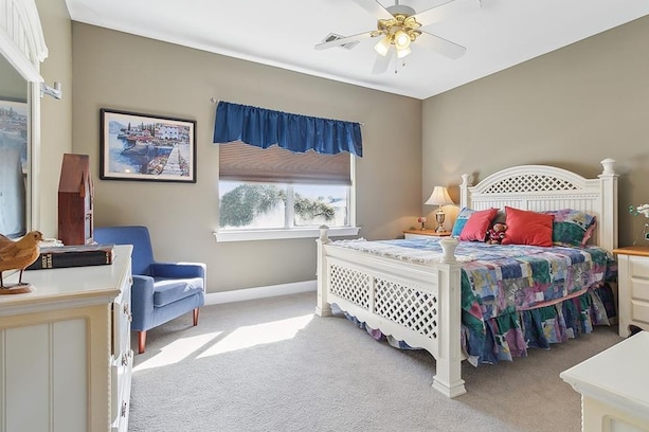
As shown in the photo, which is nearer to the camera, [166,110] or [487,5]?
[487,5]

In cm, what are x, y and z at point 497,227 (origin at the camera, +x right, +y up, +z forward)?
(180, -12, 348)

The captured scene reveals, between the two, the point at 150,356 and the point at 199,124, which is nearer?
the point at 150,356

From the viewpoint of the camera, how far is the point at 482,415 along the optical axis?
1761 millimetres

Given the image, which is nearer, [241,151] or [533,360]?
[533,360]

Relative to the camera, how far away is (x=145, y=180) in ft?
11.1

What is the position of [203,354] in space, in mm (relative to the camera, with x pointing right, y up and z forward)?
(-903, -1035, 2509)

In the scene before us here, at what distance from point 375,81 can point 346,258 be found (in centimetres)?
268

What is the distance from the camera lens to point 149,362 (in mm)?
2373

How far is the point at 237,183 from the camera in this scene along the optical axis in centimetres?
393

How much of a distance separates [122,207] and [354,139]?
285 centimetres

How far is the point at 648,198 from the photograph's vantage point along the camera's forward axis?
2.98m

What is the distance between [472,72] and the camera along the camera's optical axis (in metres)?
4.23

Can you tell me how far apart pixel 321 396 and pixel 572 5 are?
365 centimetres

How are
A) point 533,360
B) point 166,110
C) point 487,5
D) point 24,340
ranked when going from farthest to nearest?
point 166,110
point 487,5
point 533,360
point 24,340

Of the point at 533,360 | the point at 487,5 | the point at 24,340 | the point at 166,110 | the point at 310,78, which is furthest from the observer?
the point at 310,78

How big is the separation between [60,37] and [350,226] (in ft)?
11.4

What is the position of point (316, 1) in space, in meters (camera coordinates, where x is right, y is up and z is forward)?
(-0.07, 1.75, 2.76)

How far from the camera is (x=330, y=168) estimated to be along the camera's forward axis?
14.6 feet

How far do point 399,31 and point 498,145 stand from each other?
245 cm

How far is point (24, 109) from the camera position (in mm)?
1573

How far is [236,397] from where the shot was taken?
6.39 feet

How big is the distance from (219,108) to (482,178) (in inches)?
133
